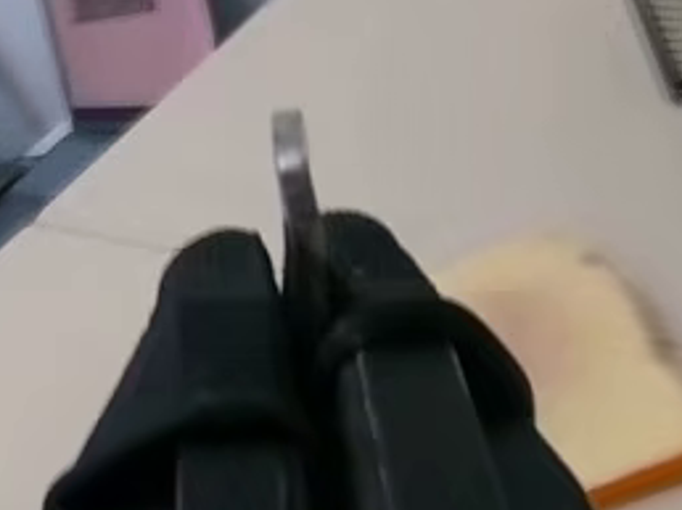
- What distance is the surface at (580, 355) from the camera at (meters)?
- About 0.389 meters.
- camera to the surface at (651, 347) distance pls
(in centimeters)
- About 37.9 centimeters.
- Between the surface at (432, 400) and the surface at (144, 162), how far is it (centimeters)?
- About 68.9 centimeters.
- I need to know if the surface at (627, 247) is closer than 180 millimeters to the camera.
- No.
